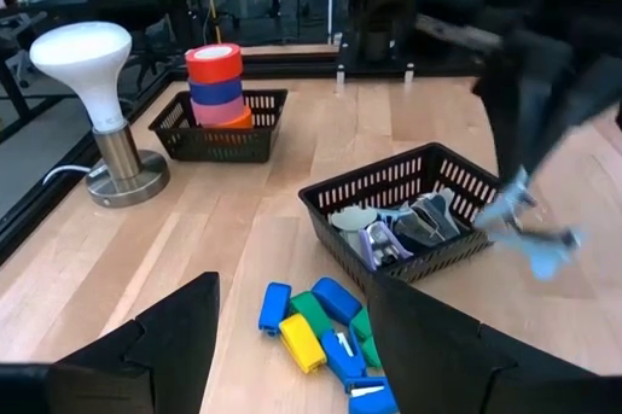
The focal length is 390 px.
So in this shot, is the black basket at (x=195, y=144) right or left of the lamp?
right
Is the tape over to the left of my hand? (Y/N)
Y.
With the tape as the fixed target, is the black basket at (x=195, y=144) moved down or up in the image?
up
Is a 0.7 metres forward movement of the gripper going to overshoot the black basket at (x=195, y=144) with the fingertips? (Y/N)
Y.
What's the vertical direction in the image for the gripper to retreat from the lamp?
down
